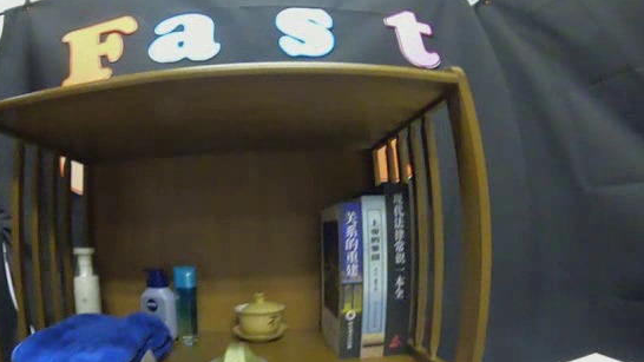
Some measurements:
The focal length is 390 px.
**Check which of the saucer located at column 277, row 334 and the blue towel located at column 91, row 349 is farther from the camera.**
saucer

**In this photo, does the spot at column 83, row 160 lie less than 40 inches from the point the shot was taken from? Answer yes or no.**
yes

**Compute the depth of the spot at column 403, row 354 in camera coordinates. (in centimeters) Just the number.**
51.4

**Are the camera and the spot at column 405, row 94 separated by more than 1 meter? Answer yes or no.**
no

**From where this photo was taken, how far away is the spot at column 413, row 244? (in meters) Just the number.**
0.547

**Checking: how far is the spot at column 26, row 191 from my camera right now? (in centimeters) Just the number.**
43.5

